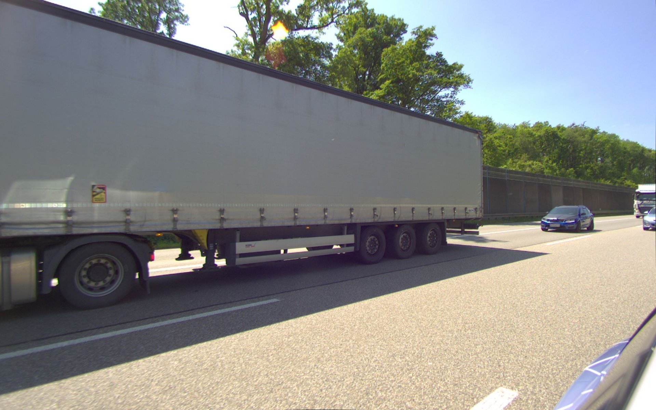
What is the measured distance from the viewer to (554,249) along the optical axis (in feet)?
36.4

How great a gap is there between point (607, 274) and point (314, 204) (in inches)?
250

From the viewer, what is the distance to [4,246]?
15.1 ft

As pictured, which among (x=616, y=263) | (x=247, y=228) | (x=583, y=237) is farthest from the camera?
(x=583, y=237)

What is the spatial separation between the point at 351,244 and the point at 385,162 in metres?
2.20

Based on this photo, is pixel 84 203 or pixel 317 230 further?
pixel 317 230

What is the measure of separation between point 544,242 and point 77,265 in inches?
575

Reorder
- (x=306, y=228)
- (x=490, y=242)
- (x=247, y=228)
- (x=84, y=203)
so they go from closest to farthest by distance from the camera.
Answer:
(x=84, y=203) → (x=247, y=228) → (x=306, y=228) → (x=490, y=242)

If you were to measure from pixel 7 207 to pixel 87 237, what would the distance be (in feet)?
3.53

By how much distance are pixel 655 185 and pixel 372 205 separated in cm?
4985

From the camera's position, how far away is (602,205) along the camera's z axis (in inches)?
2064

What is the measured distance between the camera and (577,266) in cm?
804

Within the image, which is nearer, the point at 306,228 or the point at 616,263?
the point at 306,228

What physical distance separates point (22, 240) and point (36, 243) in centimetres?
93

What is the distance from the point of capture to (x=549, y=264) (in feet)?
27.2

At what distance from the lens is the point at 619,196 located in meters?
59.0

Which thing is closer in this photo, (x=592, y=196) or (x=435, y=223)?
(x=435, y=223)

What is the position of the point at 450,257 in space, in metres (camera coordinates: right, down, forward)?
(3.48, 1.50, 9.32)

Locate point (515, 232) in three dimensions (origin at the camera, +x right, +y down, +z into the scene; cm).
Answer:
(996, 158, 1767)

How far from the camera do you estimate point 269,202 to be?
6.50 metres

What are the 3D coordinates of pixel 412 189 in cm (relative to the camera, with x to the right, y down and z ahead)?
(243, -30, 932)

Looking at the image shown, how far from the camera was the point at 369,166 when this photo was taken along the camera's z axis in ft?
27.3

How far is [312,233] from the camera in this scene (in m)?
7.88
